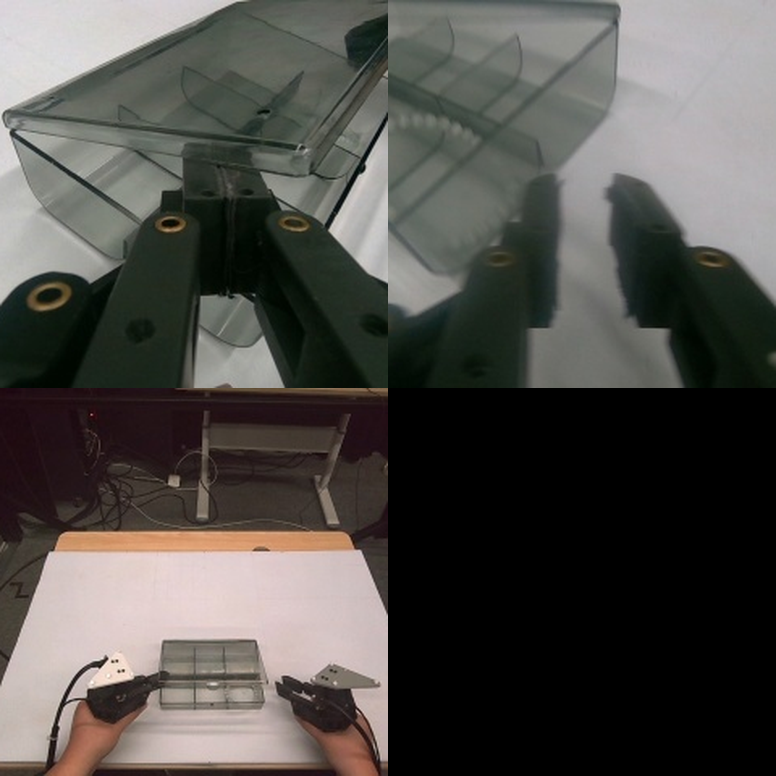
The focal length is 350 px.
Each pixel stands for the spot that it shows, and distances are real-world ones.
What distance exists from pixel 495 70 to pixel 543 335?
15.9 centimetres

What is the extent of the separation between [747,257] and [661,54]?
0.436 ft

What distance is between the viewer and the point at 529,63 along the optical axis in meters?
0.21

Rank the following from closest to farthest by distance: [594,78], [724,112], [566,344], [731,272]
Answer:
[731,272], [566,344], [594,78], [724,112]

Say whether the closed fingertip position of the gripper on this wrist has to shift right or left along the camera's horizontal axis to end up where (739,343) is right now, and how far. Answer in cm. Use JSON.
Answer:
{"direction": "right", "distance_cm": 2.2}

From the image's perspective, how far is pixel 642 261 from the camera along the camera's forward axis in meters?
0.08

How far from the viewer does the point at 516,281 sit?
65mm

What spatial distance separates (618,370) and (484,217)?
0.08 meters

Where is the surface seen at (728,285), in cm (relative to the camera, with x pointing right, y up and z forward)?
(2.6, -1.7, 6.5)

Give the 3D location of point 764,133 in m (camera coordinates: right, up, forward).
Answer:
(0.082, 0.028, 0.165)

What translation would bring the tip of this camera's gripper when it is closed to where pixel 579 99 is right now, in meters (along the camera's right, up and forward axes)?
(-0.002, 0.048, 0.035)

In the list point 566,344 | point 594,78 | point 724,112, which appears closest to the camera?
point 566,344

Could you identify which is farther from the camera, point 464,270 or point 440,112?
point 440,112

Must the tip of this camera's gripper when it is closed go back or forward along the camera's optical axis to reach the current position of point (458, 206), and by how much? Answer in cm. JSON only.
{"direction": "forward", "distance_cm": 3.5}

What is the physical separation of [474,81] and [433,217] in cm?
9.8

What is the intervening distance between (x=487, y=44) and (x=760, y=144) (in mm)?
172

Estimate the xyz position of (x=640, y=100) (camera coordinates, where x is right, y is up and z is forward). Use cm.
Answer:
(3.0, 4.8, 18.5)

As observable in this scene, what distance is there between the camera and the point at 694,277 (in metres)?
0.07

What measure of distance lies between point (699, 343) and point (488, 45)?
0.22m

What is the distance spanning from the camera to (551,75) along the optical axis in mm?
203

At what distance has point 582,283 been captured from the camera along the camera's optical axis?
126mm

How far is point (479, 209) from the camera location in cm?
14.6

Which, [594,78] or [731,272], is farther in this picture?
[594,78]

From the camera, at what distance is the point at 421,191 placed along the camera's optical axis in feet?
0.51

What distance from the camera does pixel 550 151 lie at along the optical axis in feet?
0.49

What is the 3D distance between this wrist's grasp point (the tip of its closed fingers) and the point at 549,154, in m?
0.05

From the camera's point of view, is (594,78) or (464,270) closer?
(464,270)
